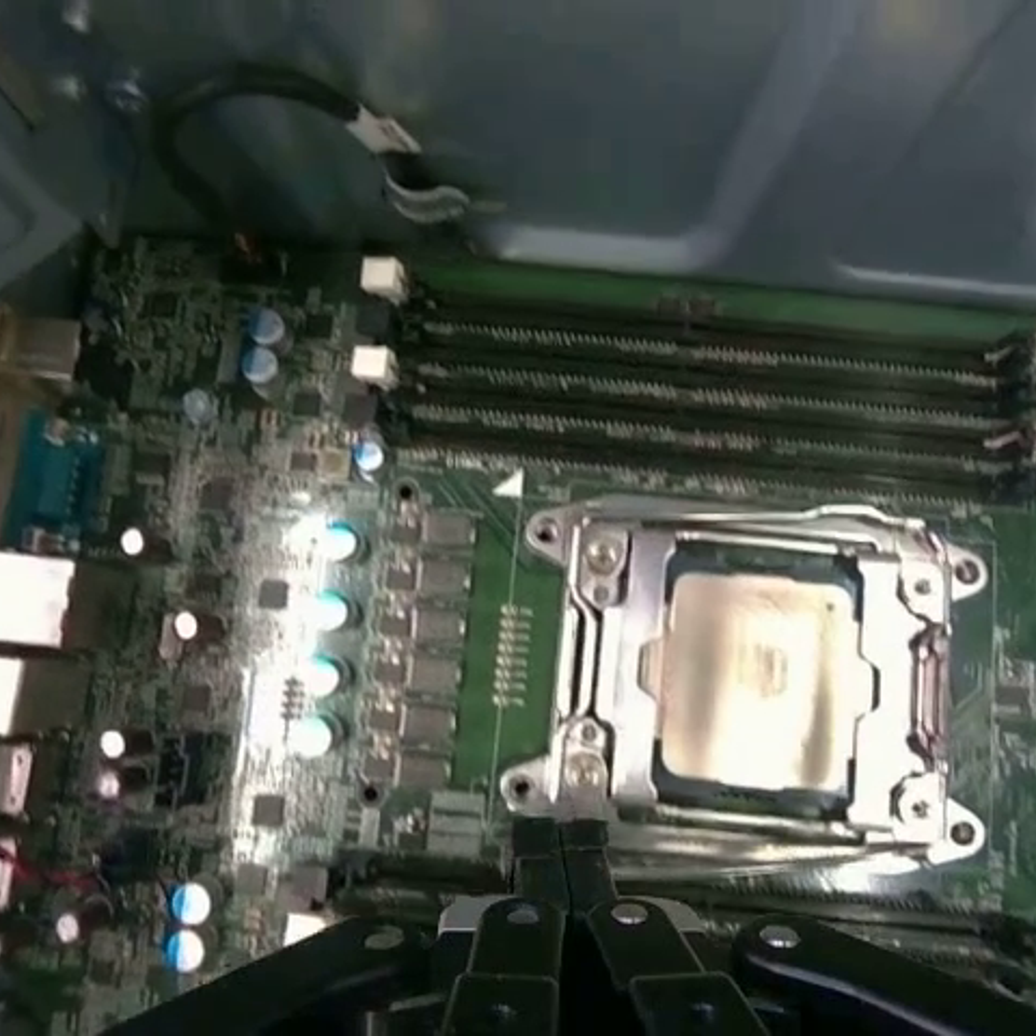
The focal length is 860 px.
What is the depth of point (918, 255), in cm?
18.3
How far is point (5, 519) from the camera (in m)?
0.178
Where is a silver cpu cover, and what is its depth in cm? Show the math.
Location: (754, 670)
Endpoints: (558, 678), (946, 695)
Span in pixels = sqrt((946 - 558)^2 + (695 - 678)^2) = 388 px
Actual span: about 8.2 cm
Depth = focal length * actual span / span in pixels = 860 * 8.2 / 388 = 18.2 cm
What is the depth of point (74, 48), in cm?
13.6
